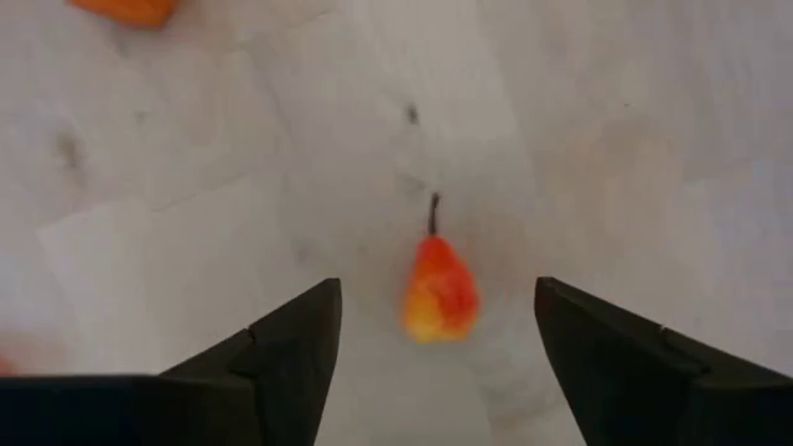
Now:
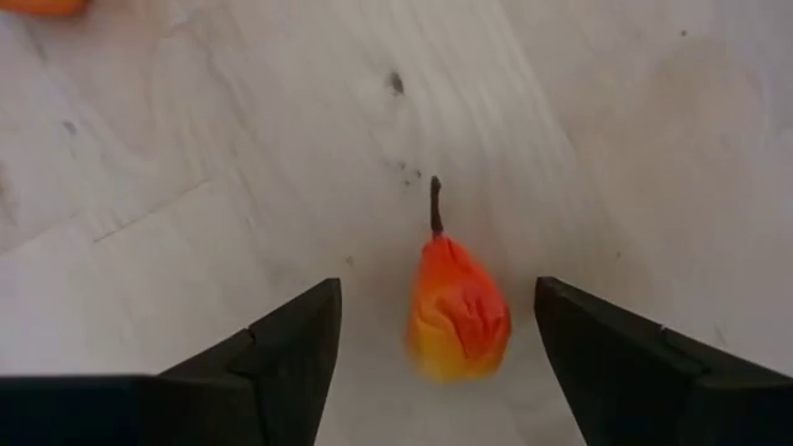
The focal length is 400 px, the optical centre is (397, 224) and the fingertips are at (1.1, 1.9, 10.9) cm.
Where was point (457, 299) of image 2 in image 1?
[443, 283]
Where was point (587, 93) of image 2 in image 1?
[554, 140]
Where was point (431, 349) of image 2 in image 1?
[419, 319]
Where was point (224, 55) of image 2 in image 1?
[277, 73]
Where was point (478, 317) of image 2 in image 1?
[458, 297]
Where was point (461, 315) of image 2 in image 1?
[445, 295]
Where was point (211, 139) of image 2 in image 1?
[258, 139]
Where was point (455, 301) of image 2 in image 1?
[441, 285]
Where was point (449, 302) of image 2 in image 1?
[436, 285]
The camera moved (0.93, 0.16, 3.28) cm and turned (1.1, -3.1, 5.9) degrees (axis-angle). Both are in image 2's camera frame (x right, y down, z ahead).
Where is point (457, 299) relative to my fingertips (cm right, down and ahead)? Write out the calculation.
In image 1: (443, 283)
Lens distortion: small
With the camera's turn undone = (443, 283) rotated by (-1.1, 3.1, -5.9) degrees = (472, 285)
Shift in x = 472 - 457 = 15 px
Pixels from centre = 472 - 397 = 75 px
Depth = (focal length · move right - pixels from centre · move ahead) / shift = (400 · 0.93 - 75 · 3.28) / 15 = (372 - 246) / 15 = 126 / 15 = 8.4 cm
Right of the camera = (x - centre x) · depth / focal length = (457 - 397) · 8.4 / 400 = 1.3 cm
Down from the camera = (y - centre y) · depth / focal length = (299 - 224) · 8.4 / 400 = 1.6 cm
From the fingertips = (right, down, depth) - fingertips = (1.3, 1.6, 8.4) - (1.1, 1.9, 10.9) = (0.2, -0.3, -2.5) cm
Between the fingers? maybe
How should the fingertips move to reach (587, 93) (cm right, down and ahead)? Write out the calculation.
In image 1: (554, 140)
Lens distortion: small
With the camera's turn undone = (554, 140) rotated by (-1.1, 3.1, -5.9) degrees = (569, 129)
Shift in y = 129 - 93 = 36 px
Pixels from centre = 129 - 224 = -95 px
Depth = (focal length · move down - pixels from centre · move ahead) / shift = (400 · 0.16 - (-95) · 3.28) / 36 = (64 - (-311.6)) / 36 = 375.6 / 36 = 10.4 cm
Right of the camera = (x - centre x) · depth / focal length = (587 - 397) · 10.4 / 400 = 4.9 cm
Down from the camera = (y - centre y) · depth / focal length = (93 - 224) · 10.4 / 400 = -3.4 cm
From the fingertips = (right, down, depth) - fingertips = (4.9, -3.4, 10.4) - (1.1, 1.9, 10.9) = (3.8, -5.3, -0.5) cm
Between the fingers? no
